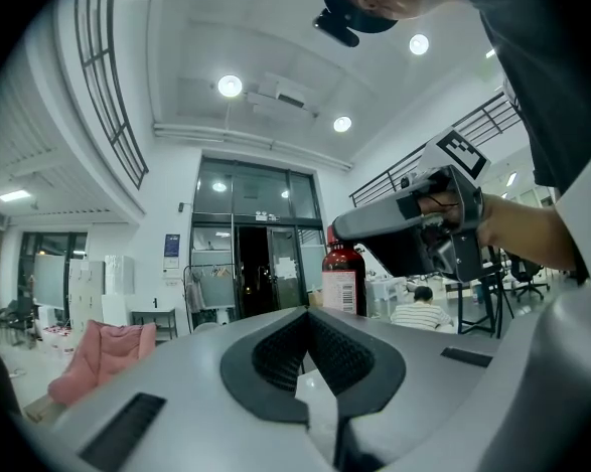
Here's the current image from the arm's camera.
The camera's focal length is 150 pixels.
Query: What's the distance from my viewpoint to point (315,256)? Answer in metres.
Result: 4.74 metres
Query: What's the distance from my viewpoint to point (388,149)? Answer in metres.
Result: 4.17 metres
Query: What's the distance from my viewpoint to point (372,142)? Answer in metres.
Result: 4.77 metres
Query: What's the distance from my viewpoint to point (251,214)? Answer in metres.
Result: 4.09 metres
Query: What's the distance from my viewpoint to point (320,248)? Answer in metres.
Result: 4.90 metres
Query: What's the distance from my viewpoint to point (364,97)? Answer in metres.
Result: 3.57 metres
